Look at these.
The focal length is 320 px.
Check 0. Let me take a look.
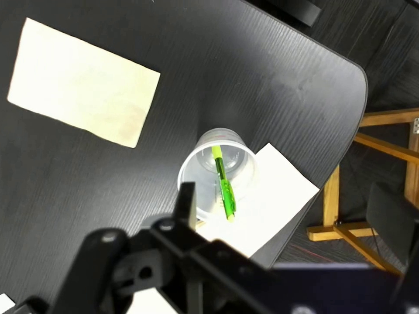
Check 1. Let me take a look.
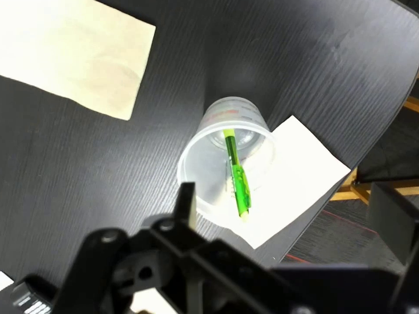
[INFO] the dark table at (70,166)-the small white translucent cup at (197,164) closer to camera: The small white translucent cup.
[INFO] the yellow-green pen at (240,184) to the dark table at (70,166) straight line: 22.1 cm.
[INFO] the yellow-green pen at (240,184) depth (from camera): 29.1 cm.
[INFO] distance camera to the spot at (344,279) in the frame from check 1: 8.9 cm.
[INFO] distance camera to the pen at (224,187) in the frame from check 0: 36.5 cm.
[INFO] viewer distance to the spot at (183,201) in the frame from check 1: 13.6 cm.
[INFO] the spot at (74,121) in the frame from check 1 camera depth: 36.5 cm.
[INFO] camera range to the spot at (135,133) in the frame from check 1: 36.9 cm.
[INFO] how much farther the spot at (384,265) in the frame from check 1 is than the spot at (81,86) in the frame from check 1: 133.9 cm.
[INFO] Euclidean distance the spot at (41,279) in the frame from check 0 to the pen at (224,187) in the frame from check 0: 34.9 cm.
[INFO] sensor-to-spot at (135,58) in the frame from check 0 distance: 39.9 cm.
